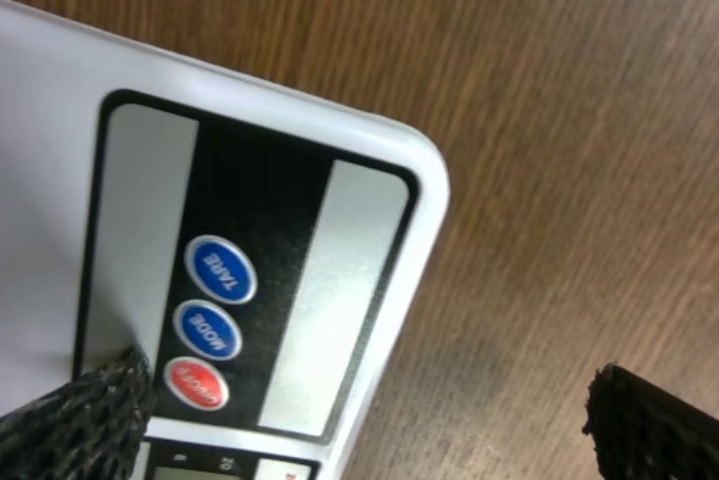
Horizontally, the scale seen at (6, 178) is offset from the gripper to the left.
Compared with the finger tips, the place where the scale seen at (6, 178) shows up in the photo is higher.
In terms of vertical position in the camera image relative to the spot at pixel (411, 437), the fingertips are further up.
